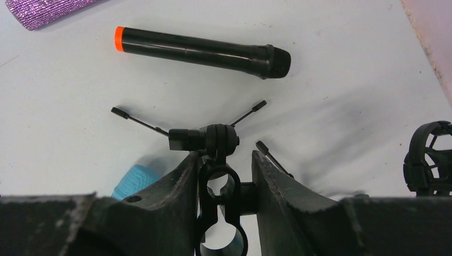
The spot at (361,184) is 0.000 m above the table.
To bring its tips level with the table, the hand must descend 0.183 m.
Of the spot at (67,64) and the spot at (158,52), the spot at (67,64) is lower.
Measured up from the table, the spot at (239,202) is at 0.207 m.
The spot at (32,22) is 0.021 m above the table.
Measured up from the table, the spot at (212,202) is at 0.207 m.
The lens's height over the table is 0.331 m.
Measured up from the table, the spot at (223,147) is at 0.205 m.
